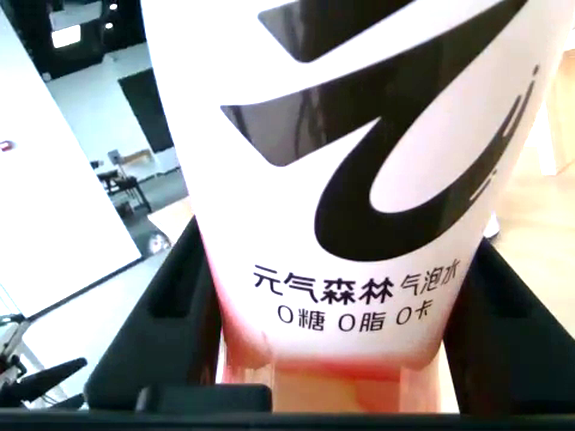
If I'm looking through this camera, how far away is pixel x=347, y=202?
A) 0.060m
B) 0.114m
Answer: A
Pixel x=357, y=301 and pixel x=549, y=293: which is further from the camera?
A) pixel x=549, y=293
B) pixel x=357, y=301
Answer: A
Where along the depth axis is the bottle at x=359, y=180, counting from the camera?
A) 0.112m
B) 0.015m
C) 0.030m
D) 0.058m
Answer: D
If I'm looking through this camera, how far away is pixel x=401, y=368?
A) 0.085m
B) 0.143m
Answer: A
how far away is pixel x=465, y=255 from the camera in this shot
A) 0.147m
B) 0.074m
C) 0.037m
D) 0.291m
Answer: B
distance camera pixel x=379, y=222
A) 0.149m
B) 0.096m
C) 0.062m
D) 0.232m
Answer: C
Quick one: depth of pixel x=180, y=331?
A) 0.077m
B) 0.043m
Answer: A
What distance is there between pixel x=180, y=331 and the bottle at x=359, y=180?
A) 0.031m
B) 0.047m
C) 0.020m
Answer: B
